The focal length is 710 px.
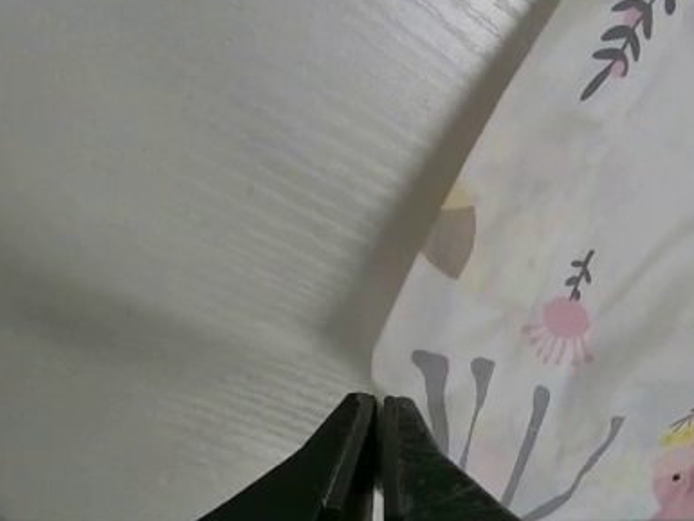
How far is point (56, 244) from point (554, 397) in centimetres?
12.3

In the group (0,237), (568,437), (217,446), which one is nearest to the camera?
(0,237)

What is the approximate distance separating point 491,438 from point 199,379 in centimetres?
7.7

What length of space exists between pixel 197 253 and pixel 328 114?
0.040 meters

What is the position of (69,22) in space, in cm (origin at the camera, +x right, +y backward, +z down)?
(-5.0, -13.5, -4.2)

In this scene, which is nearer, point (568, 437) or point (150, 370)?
point (150, 370)

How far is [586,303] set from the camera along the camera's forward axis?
173 millimetres

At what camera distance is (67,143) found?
14.0cm

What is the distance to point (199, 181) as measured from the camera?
0.147 m

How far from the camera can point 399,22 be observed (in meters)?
0.147

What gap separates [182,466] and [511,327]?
0.085 metres

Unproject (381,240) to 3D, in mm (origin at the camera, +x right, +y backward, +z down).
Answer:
(8, -158, -4)

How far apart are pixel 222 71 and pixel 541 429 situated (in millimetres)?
118

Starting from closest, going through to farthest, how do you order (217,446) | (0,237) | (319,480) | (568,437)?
(319,480) < (0,237) < (217,446) < (568,437)

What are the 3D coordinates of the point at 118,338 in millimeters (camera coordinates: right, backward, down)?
(-48, -151, 17)

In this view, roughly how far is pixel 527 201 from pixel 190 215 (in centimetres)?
7.5

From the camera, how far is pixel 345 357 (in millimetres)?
164

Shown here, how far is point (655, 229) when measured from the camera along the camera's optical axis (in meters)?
0.172

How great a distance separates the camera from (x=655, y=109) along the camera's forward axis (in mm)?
164

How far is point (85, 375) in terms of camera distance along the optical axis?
15.2cm

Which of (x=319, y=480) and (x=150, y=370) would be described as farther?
(x=150, y=370)

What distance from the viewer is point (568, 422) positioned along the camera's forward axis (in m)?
0.182
